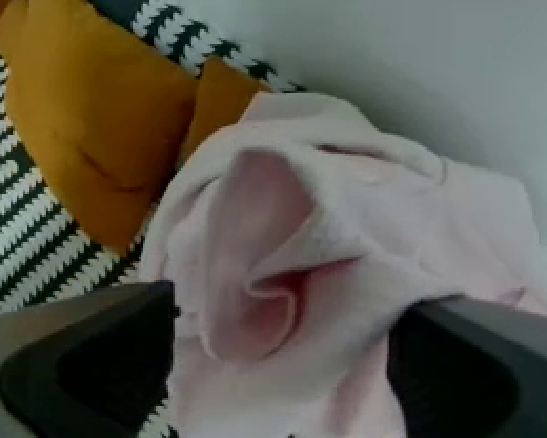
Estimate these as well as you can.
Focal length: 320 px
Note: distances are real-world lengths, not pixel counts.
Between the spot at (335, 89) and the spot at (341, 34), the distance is 6.9 centimeters.
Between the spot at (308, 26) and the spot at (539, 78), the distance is 23.3 centimeters.
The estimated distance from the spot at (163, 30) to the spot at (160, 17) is 2.1 centimeters.
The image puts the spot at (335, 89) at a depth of 34.1 centimeters.
